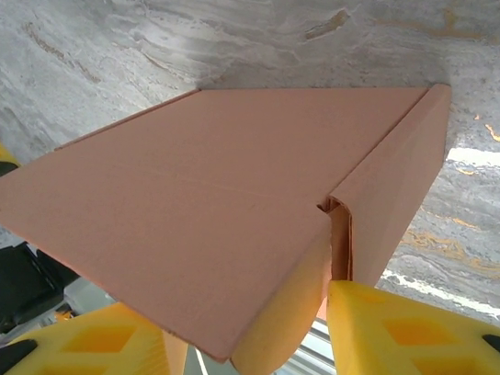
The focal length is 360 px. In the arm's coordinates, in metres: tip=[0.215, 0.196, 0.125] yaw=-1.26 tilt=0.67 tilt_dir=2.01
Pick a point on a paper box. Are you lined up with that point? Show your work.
Paper box: pixel (204, 207)
Spot straight below the gripper: (403, 142)
Offset right in the picture ≈ -0.021 m
Offset up in the picture ≈ 0.018 m (measured in the arm's xy plane; from this camera angle, the point appears below the landing spot)
Picture right, in the arm's axes = (cos(yaw), sin(yaw)) = (cos(-1.26), sin(-1.26)) = (0.306, -0.952)
Picture up, in the arm's axes = (-sin(yaw), cos(yaw)) = (0.952, 0.306)
Move = offset right × picture right + offset up × picture up = -0.021 × (0.306, -0.952) + 0.018 × (0.952, 0.306) = (0.011, 0.025) m
Goal = tip + move = (0.215, 0.196) + (0.011, 0.025) = (0.226, 0.221) m
Distance to move = √(0.011² + 0.025²) = 0.027 m
Lined up (within 0.02 m)? 0.027 ≥ 0.02, so no
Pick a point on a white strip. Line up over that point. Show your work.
White strip: pixel (468, 156)
Spot straight below the gripper: (403, 142)
Offset right in the picture ≈ 0.029 m
Offset up in the picture ≈ 0.001 m
Picture right, in the arm's axes = (cos(yaw), sin(yaw)) = (cos(-1.26), sin(-1.26)) = (0.306, -0.952)
Picture up, in the arm's axes = (-sin(yaw), cos(yaw)) = (0.952, 0.306)
Move = offset right × picture right + offset up × picture up = 0.029 × (0.306, -0.952) + 0.001 × (0.952, 0.306) = (0.010, -0.027) m
Goal = tip + move = (0.215, 0.196) + (0.010, -0.027) = (0.225, 0.169) m
Distance to move = √(0.010² + (-0.027)²) = 0.029 m
Already lined up (within 0.02 m)? 0.029 ≥ 0.02, so no
